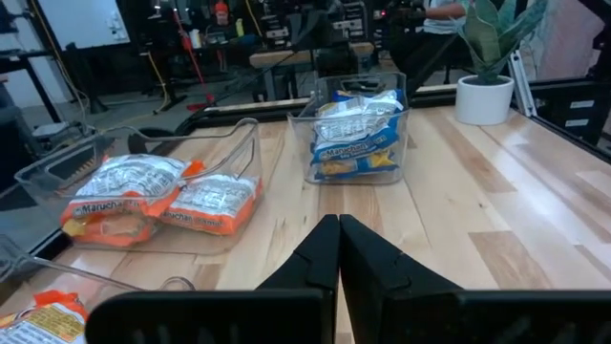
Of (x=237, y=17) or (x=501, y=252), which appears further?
(x=237, y=17)

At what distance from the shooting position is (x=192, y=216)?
36.8 centimetres

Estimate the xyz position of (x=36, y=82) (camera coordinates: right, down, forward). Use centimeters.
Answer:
(-284.3, -96.0, 320.1)

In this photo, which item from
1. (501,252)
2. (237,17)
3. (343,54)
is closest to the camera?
(501,252)

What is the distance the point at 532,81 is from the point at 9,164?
3.36 m

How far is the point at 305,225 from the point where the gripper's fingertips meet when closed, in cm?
27.4

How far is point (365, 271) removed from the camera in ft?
0.23

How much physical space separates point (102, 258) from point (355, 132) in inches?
13.96

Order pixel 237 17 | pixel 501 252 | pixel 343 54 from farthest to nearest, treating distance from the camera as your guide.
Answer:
pixel 237 17
pixel 343 54
pixel 501 252

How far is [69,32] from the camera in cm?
350.3

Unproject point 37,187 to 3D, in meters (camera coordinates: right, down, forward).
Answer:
(-0.313, 0.015, 0.354)

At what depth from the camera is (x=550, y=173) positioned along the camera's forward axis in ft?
1.38

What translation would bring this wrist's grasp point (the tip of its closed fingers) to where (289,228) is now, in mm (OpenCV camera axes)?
(-33, 48, 270)

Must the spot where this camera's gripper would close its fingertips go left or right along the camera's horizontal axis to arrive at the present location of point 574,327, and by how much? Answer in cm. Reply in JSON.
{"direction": "right", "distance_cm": 2.1}

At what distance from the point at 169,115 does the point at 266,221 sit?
3.48m

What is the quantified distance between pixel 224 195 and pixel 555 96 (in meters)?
0.76

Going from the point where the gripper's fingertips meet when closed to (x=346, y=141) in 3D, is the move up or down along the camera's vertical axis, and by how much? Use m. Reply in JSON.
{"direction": "up", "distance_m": 0.063}

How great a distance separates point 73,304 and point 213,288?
0.373ft

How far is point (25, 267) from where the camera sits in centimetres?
36.6

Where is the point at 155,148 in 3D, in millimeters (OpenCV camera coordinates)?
(-302, -51, 607)

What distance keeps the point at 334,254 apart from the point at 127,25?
4358 millimetres

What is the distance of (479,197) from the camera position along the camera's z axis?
1.284 ft

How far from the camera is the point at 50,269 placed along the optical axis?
368 mm

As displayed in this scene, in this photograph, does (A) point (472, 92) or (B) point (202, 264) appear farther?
(A) point (472, 92)

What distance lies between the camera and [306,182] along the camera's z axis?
0.47m

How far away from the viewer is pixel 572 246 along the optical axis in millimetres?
303

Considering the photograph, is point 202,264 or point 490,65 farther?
point 490,65
